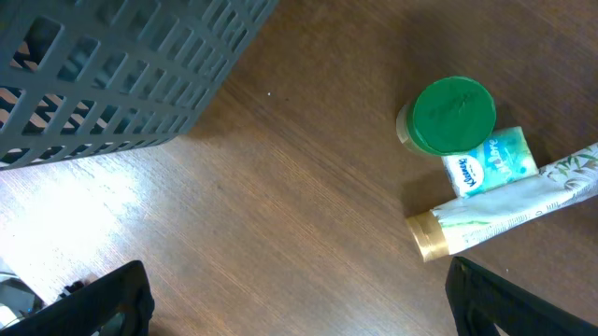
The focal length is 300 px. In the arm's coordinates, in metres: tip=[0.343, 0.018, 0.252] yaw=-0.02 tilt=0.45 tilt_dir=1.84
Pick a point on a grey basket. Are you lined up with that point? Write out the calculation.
Grey basket: at (117, 64)
Spot straight below the gripper: (330, 193)
Offset right in the picture ≈ -0.126 m
Offset up in the picture ≈ 0.096 m
Picture right, in the arm's axes = (cos(yaw), sin(yaw)) = (cos(-0.02), sin(-0.02)) = (1.000, -0.020)
Picture up, in the arm's axes = (-sin(yaw), cos(yaw)) = (0.020, 1.000)
Move = offset right × picture right + offset up × picture up = -0.126 × (1.000, -0.020) + 0.096 × (0.020, 1.000) = (-0.124, 0.099) m
Target = tip + move = (0.343, 0.018) + (-0.124, 0.099) = (0.219, 0.117) m
Length of the move = √((-0.124)² + 0.099²) = 0.159 m
Lined up (within 0.02 m)? 0.159 ≥ 0.02, so no
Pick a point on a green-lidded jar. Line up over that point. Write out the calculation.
Green-lidded jar: at (445, 121)
Spot straight below the gripper: (330, 193)
Offset right in the picture ≈ 0.099 m
Offset up in the picture ≈ 0.071 m
Picture right, in the arm's axes = (cos(yaw), sin(yaw)) = (cos(-0.02), sin(-0.02)) = (1.000, -0.020)
Picture up, in the arm's axes = (-sin(yaw), cos(yaw)) = (0.020, 1.000)
Move = offset right × picture right + offset up × picture up = 0.099 × (1.000, -0.020) + 0.071 × (0.020, 1.000) = (0.100, 0.069) m
Target = tip + move = (0.343, 0.018) + (0.100, 0.069) = (0.443, 0.087) m
Length of the move = √(0.100² + 0.069²) = 0.121 m
Lined up before moving (within 0.02 m)? 0.121 ≥ 0.02, so no
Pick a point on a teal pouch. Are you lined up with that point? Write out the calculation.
Teal pouch: at (497, 163)
Spot straight below the gripper: (330, 193)
Offset right in the picture ≈ 0.165 m
Offset up in the picture ≈ 0.036 m
Picture right, in the arm's axes = (cos(yaw), sin(yaw)) = (cos(-0.02), sin(-0.02)) = (1.000, -0.020)
Picture up, in the arm's axes = (-sin(yaw), cos(yaw)) = (0.020, 1.000)
Move = offset right × picture right + offset up × picture up = 0.165 × (1.000, -0.020) + 0.036 × (0.020, 1.000) = (0.166, 0.033) m
Target = tip + move = (0.343, 0.018) + (0.166, 0.033) = (0.509, 0.051) m
Length of the move = √(0.166² + 0.033²) = 0.169 m
Lined up (within 0.02 m)? 0.169 ≥ 0.02, so no
